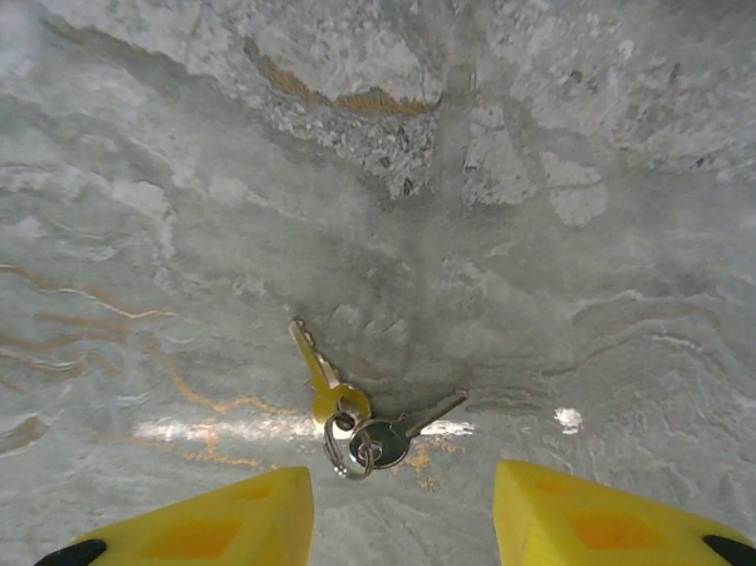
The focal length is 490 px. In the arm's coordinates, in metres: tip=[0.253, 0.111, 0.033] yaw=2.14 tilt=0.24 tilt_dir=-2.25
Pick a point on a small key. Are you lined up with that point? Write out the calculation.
Small key: pixel (389, 436)
Spot straight below the gripper: (410, 434)
Error right in the image: about -0.004 m
Error up in the image: about -0.001 m
Image right, in the arm's axes = (cos(yaw), sin(yaw)) = (cos(2.14), sin(2.14)) = (-0.539, 0.842)
Image up, in the arm's axes = (-sin(yaw), cos(yaw)) = (-0.842, -0.539)
Move = error right * image right + error up * image up = -0.004 * (-0.539, 0.842) + (-0.001) * (-0.842, -0.539) = (0.003, -0.003) m
Goal = tip + move = (0.253, 0.111) + (0.003, -0.003) = (0.256, 0.108) m
Distance to move = sqrt(0.003^2 + (-0.003)^2) = 0.004 m
Lined up (within 0.02 m)? 0.004 < 0.02, so yes
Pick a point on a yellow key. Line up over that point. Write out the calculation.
Yellow key: pixel (337, 395)
Spot straight below the gripper: (410, 434)
Error right in the image: about -0.017 m
Error up in the image: about 0.009 m
Image right, in the arm's axes = (cos(yaw), sin(yaw)) = (cos(2.14), sin(2.14)) = (-0.539, 0.842)
Image up, in the arm's axes = (-sin(yaw), cos(yaw)) = (-0.842, -0.539)
Move = error right * image right + error up * image up = -0.017 * (-0.539, 0.842) + 0.009 * (-0.842, -0.539) = (0.002, -0.019) m
Goal = tip + move = (0.253, 0.111) + (0.002, -0.019) = (0.255, 0.092) m
Distance to move = sqrt(0.002^2 + (-0.019)^2) = 0.019 m
Lined up already (within 0.02 m)? 0.019 < 0.02, so yes
